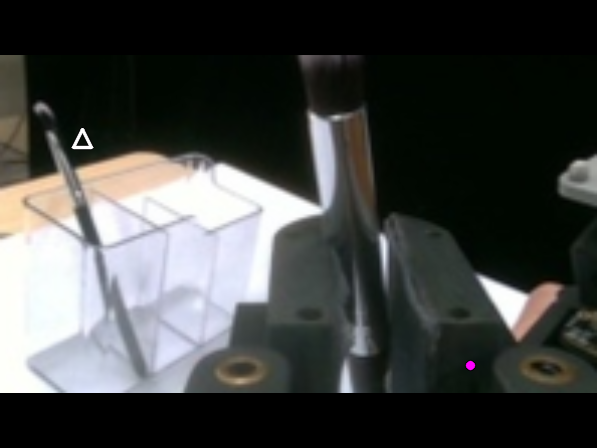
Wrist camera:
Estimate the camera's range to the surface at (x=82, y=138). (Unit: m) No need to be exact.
1.42m
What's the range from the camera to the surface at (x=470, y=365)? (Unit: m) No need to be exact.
0.08m
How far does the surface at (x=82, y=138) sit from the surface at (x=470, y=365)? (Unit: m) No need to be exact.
1.46m
